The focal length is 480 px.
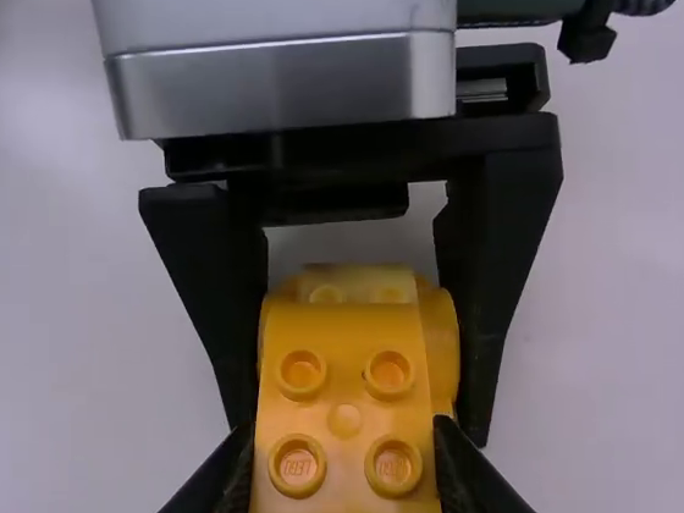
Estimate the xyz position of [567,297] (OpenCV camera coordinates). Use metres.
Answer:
(0.083, 0.015, 0.174)

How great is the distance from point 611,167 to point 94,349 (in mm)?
226

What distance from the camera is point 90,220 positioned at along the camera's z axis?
8.04 inches

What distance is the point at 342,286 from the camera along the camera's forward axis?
4.50 inches

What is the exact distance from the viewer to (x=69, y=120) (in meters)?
0.247

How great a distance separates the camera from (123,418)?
152 millimetres

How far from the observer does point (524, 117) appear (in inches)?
4.20

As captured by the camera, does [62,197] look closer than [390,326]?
No

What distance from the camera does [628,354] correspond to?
16.0 centimetres

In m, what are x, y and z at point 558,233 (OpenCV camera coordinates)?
(0.087, -0.009, 0.193)

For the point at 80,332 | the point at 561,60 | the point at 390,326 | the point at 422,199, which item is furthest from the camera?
the point at 561,60

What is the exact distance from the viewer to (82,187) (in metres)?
0.217

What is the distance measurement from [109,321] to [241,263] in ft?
0.272

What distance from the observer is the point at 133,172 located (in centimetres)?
22.2

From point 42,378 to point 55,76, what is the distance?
0.191m

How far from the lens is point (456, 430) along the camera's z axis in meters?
0.083

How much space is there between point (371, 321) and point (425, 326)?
1.8 centimetres

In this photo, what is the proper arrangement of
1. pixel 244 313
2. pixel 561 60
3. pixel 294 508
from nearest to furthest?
1. pixel 294 508
2. pixel 244 313
3. pixel 561 60

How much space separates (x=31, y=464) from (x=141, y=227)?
9.6cm

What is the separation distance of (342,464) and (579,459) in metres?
0.095

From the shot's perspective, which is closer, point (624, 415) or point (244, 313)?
point (244, 313)

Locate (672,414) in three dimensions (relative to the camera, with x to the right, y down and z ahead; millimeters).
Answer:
(104, 50, 147)

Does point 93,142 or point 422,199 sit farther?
point 93,142
